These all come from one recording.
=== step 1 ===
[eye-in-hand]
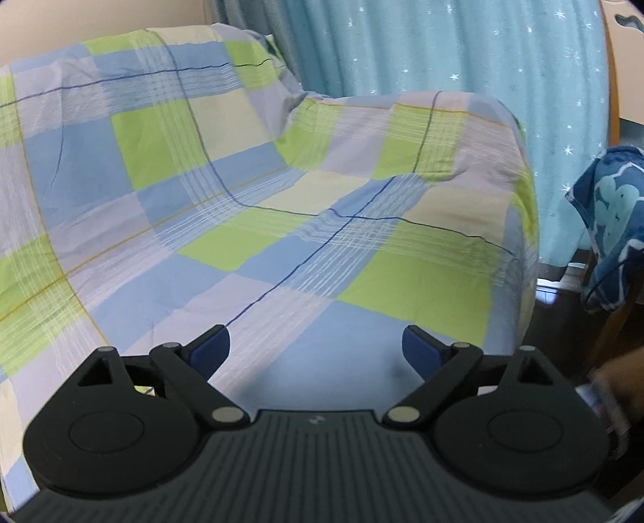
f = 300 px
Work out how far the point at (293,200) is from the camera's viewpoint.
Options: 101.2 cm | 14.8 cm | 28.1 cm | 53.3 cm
53.3 cm
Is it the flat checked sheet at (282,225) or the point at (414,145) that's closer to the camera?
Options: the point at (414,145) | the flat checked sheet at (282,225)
the flat checked sheet at (282,225)
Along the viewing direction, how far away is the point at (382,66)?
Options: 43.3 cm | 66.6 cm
66.6 cm
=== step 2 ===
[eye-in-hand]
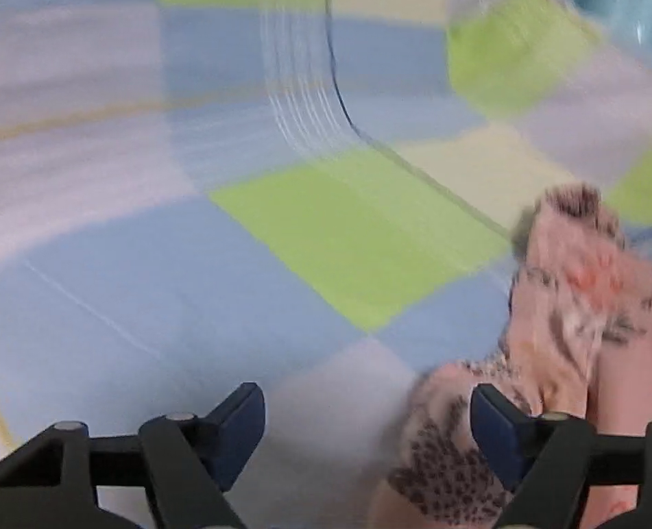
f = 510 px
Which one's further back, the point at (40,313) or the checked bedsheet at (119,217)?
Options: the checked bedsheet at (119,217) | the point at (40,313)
the checked bedsheet at (119,217)
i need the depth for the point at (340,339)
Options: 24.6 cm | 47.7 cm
24.6 cm
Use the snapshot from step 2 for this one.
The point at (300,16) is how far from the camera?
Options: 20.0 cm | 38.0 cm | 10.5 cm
38.0 cm
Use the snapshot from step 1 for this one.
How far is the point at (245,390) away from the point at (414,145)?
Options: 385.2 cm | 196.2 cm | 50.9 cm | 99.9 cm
50.9 cm
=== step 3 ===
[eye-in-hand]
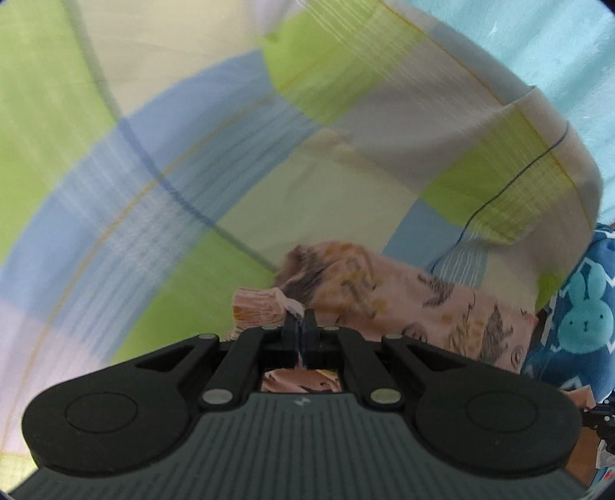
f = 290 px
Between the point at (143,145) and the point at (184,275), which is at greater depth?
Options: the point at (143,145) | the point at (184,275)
the point at (184,275)
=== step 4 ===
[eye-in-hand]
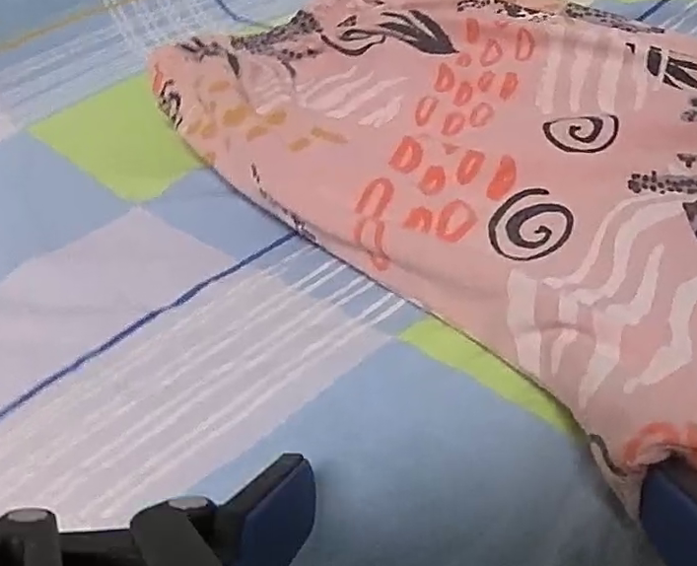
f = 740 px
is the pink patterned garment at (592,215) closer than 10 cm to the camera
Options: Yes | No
No
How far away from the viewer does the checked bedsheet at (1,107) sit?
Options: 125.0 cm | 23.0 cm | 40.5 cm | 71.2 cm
40.5 cm
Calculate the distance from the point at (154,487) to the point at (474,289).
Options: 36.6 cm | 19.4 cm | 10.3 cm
10.3 cm
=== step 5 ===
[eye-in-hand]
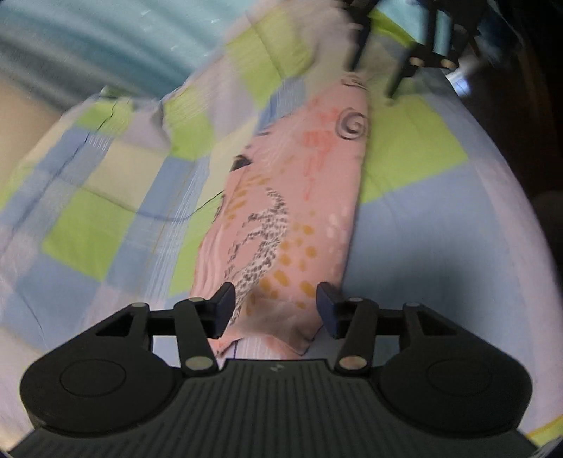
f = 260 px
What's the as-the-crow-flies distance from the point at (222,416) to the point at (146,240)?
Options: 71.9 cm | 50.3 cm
50.3 cm
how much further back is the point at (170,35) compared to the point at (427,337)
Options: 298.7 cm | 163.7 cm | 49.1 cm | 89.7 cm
49.1 cm
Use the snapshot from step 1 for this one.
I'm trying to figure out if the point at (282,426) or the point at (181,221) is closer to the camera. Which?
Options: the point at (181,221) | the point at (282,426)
the point at (282,426)
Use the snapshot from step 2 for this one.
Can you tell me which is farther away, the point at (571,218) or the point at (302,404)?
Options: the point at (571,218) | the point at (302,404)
the point at (571,218)
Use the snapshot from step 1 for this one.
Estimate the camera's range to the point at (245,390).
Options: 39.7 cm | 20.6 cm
20.6 cm
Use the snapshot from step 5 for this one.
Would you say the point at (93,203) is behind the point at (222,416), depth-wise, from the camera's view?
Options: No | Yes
Yes
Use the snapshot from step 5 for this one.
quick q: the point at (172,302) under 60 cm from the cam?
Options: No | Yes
Yes
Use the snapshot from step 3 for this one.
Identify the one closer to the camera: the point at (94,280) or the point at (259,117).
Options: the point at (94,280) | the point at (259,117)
the point at (94,280)
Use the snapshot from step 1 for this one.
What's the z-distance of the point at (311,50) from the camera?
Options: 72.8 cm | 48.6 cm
72.8 cm
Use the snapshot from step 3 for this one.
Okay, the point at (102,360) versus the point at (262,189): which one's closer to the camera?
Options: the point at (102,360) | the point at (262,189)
the point at (102,360)
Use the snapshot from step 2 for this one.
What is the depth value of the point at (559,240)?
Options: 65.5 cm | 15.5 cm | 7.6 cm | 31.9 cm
31.9 cm
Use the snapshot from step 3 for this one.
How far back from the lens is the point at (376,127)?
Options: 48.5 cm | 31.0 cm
31.0 cm
